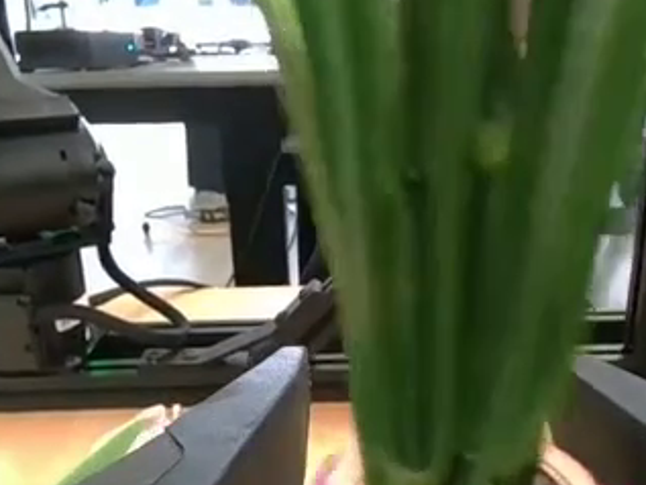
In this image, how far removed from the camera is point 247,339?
0.375 m

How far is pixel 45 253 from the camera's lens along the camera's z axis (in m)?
0.367

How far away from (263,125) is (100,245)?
0.466 meters

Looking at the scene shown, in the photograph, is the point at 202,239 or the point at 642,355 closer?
the point at 642,355

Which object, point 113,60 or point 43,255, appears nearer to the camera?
point 43,255

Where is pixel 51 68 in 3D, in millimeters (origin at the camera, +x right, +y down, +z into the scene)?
(-354, -228, 901)

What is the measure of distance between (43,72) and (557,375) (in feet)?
3.060

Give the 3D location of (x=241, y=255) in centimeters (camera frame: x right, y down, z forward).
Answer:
(-10.6, 1.8, 88.7)

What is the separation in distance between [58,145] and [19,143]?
0.060ft

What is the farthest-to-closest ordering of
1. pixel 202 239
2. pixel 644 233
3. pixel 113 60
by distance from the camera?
pixel 202 239 → pixel 113 60 → pixel 644 233

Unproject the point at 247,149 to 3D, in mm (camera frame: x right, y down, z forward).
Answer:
(-93, -116, 846)

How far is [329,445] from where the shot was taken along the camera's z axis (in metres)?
0.334

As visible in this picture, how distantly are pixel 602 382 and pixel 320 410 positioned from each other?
290 mm

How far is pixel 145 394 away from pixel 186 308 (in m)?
0.137

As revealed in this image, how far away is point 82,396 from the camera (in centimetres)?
37.4

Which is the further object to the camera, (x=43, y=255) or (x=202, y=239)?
(x=202, y=239)

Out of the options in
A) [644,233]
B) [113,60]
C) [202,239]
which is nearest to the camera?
[644,233]

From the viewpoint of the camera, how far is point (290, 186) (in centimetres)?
86.0

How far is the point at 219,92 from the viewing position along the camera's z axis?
0.832 m

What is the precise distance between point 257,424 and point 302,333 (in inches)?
11.09

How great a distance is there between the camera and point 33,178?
348 millimetres

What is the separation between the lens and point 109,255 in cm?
40.7

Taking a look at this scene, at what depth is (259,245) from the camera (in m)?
0.879
